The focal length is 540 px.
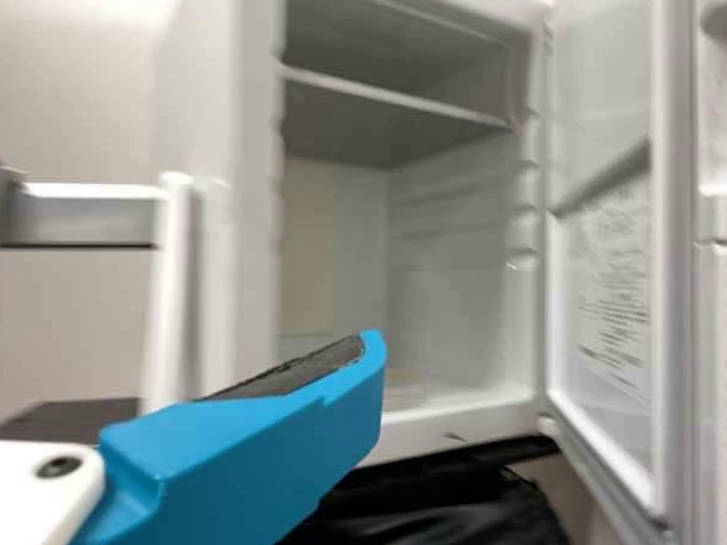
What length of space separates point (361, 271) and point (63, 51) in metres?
0.613

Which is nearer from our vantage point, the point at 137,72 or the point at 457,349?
the point at 457,349

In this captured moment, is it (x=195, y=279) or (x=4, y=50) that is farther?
(x=4, y=50)

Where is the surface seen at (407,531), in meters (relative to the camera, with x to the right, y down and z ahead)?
(0.036, 0.208, 0.443)

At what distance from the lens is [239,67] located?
0.385 m

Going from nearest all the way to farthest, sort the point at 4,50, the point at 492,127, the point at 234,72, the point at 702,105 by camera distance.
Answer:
1. the point at 702,105
2. the point at 234,72
3. the point at 492,127
4. the point at 4,50

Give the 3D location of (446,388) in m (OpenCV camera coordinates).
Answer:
(0.088, 0.122, 0.575)

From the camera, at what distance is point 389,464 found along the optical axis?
1.503ft

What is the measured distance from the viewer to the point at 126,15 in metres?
0.903

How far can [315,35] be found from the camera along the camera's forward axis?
512 millimetres

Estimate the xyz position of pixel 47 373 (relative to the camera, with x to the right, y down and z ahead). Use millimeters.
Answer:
(-550, 176, 966)

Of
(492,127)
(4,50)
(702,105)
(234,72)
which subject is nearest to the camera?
(702,105)

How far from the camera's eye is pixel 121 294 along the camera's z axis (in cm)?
99.5

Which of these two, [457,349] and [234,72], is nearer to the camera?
[234,72]

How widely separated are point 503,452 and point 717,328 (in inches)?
12.67

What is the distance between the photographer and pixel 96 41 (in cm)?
89.4

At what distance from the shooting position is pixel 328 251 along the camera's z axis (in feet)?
2.340

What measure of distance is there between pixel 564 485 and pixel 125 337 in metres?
0.779

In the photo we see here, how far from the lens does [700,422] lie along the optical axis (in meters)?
0.231

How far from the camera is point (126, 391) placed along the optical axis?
3.267 ft

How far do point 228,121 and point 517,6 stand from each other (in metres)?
0.301

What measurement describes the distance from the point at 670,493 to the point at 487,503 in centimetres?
24.4

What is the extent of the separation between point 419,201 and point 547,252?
8.13 inches
